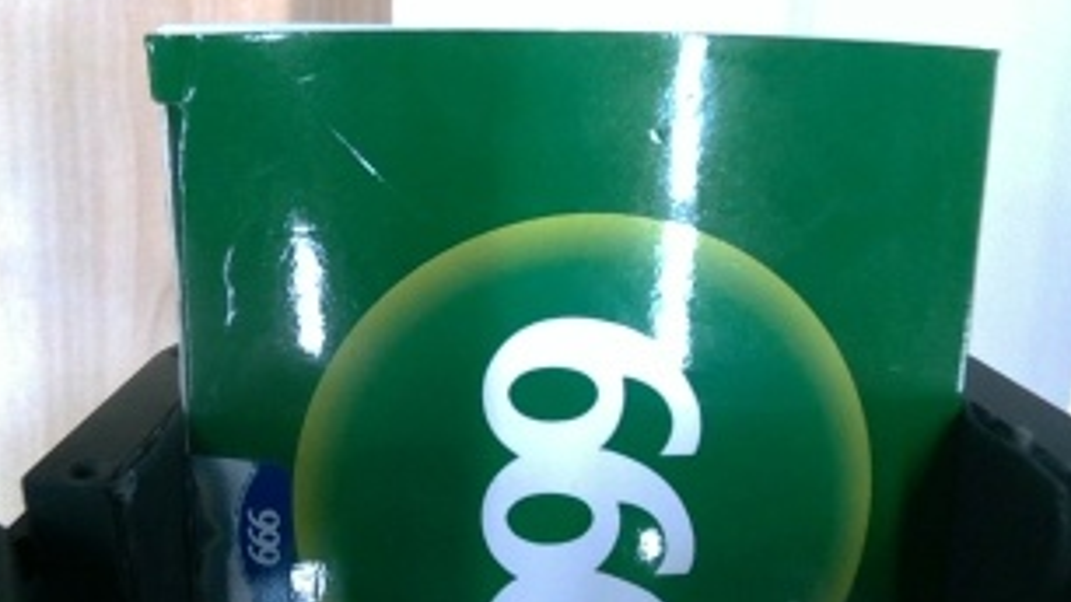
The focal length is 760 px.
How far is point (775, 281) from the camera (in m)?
0.07
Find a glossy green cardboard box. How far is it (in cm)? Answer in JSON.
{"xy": [579, 257], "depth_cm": 7.1}
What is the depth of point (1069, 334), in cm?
33.5
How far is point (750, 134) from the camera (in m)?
0.07
